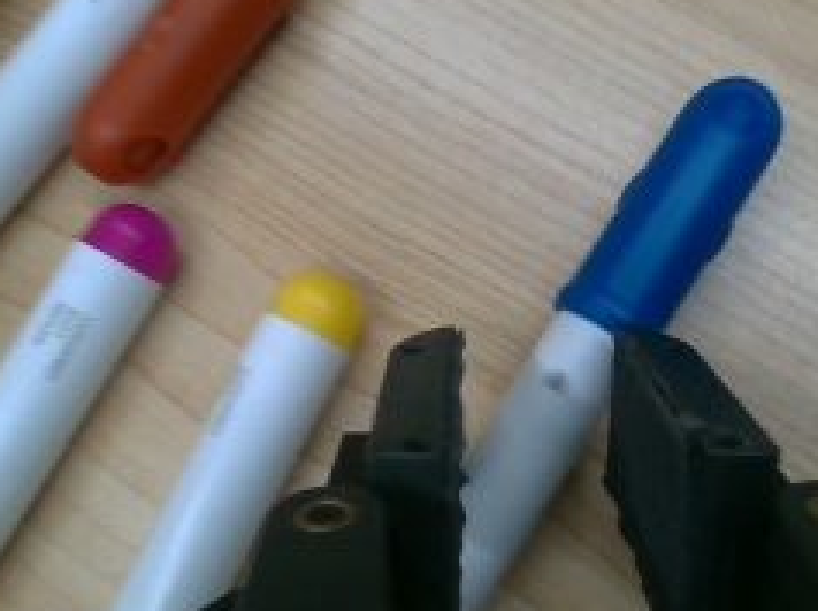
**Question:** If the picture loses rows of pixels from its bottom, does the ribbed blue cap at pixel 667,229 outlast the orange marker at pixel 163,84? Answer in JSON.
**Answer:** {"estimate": "no"}

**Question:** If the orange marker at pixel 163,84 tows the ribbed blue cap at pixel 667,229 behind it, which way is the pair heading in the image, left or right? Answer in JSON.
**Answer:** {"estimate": "left"}

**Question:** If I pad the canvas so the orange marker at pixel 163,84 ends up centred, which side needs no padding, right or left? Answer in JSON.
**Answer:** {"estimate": "right"}

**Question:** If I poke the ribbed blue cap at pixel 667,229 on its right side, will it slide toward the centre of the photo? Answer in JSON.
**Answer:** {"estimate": "yes"}

